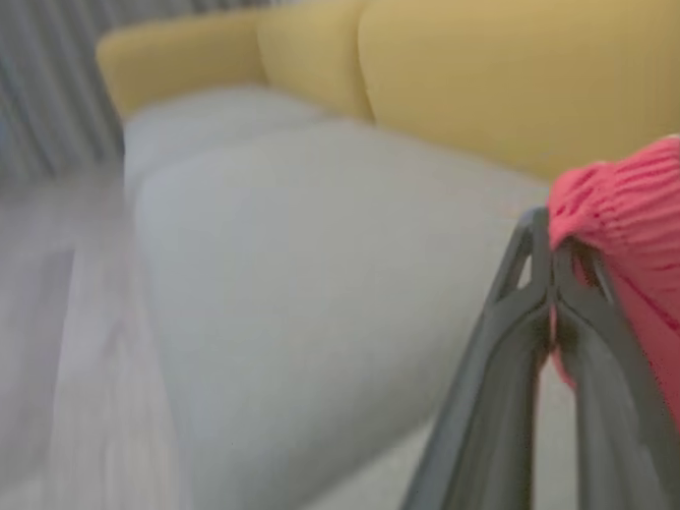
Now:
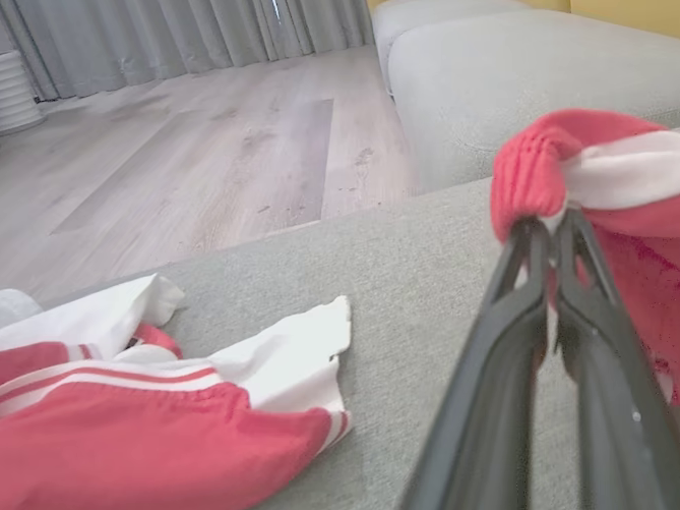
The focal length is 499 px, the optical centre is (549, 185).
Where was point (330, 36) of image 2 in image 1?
[73, 148]
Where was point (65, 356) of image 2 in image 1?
out of view
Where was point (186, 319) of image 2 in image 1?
out of view
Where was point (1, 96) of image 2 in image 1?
out of view
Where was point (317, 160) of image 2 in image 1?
[45, 357]
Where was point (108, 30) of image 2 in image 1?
out of view
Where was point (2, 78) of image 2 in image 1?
out of view
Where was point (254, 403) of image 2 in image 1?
out of view
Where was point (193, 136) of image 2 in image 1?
out of view
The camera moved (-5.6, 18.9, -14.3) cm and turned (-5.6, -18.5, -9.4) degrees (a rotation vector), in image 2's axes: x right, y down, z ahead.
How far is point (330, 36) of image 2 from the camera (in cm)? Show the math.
In image 1: (73, 148)
Lens distortion: too large to triangulate
Depth ≈ 330.3 cm
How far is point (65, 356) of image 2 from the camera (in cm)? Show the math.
In image 1: out of view, so can't triangulate
Depth ≈ 21.3 cm
